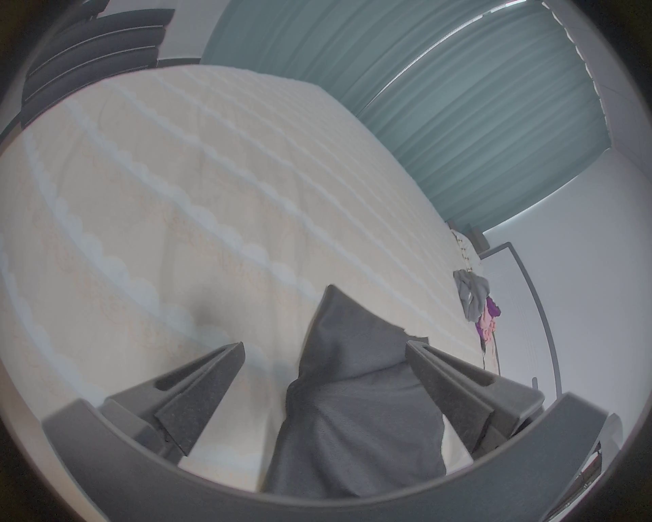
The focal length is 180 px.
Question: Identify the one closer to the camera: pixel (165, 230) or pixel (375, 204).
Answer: Pixel (165, 230)

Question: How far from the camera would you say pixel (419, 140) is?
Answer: 113.4 cm

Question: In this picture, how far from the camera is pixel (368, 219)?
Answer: 31.4 cm

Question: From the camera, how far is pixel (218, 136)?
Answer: 16.9 cm

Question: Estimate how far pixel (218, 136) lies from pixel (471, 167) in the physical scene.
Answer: 181.1 cm

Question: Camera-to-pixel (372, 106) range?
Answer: 103.9 cm

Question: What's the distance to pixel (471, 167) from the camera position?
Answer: 113.0 cm

